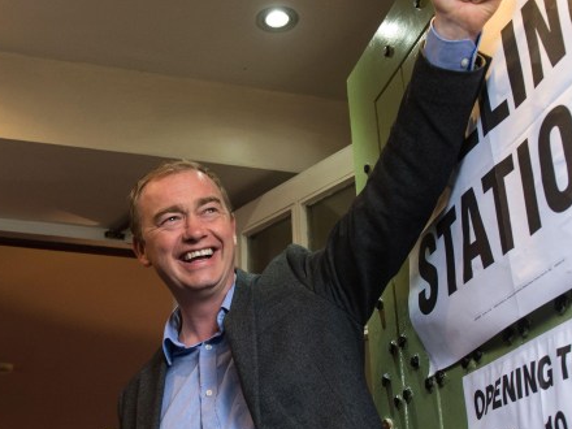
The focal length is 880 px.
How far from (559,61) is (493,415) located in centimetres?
51

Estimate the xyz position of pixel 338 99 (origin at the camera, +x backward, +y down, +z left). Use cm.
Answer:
(-318, -41, -19)

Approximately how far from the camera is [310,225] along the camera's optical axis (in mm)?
2712

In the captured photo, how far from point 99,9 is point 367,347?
1323 mm

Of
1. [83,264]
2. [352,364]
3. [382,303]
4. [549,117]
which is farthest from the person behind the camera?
[83,264]

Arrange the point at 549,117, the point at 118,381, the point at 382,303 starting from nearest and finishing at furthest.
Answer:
the point at 549,117
the point at 382,303
the point at 118,381

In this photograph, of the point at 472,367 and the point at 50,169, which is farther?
the point at 50,169

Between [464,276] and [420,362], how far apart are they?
254 mm

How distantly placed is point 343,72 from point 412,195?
1.72 metres

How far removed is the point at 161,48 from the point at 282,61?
40 cm

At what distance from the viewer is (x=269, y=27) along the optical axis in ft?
9.04

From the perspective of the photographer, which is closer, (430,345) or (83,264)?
(430,345)

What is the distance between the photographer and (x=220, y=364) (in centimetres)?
160

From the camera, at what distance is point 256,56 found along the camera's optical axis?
2903 millimetres

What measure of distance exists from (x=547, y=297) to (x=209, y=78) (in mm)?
2042

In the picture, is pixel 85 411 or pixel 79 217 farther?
pixel 85 411

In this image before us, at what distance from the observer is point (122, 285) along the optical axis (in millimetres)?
4759

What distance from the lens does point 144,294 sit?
492 cm

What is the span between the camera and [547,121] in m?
1.19

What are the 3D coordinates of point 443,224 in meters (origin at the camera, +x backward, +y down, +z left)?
(-1.47, 0.02, -0.26)

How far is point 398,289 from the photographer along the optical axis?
5.52ft

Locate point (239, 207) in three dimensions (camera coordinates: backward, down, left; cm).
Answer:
(-315, -2, 17)

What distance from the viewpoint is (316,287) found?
1.52 meters
